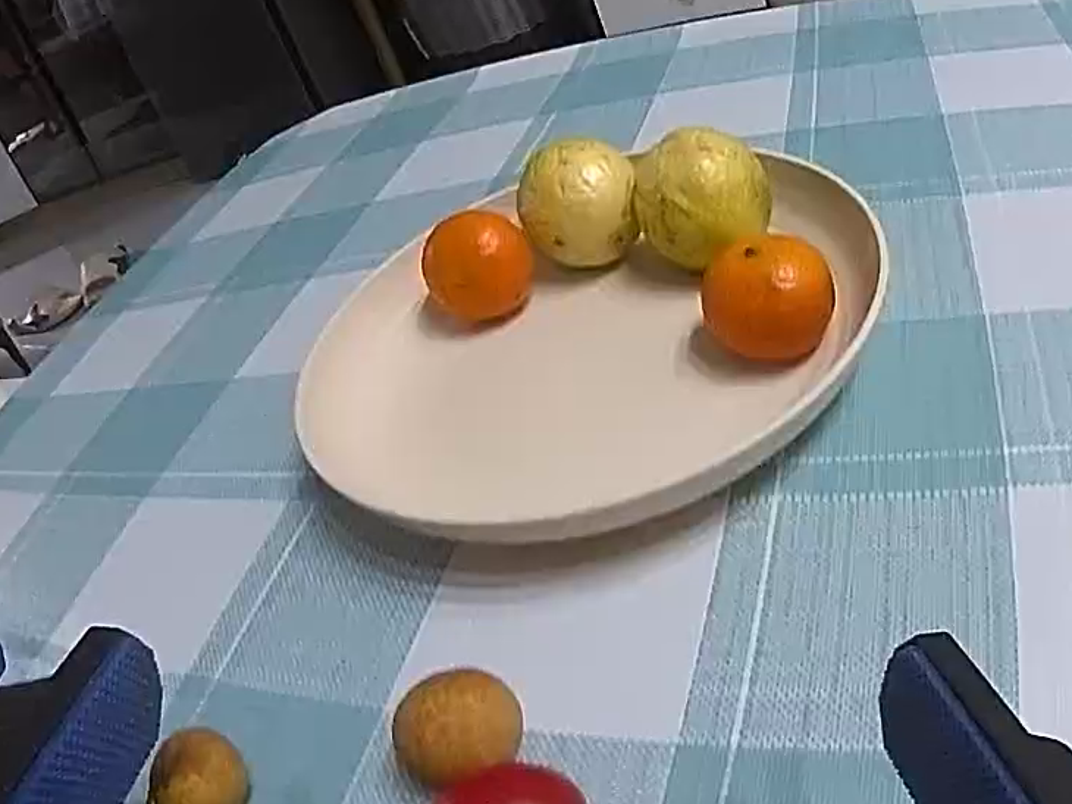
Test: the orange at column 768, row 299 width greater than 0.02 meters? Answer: Yes.
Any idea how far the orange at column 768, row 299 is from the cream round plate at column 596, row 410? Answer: 0.064 meters.
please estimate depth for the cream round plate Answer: 0.276 meters.
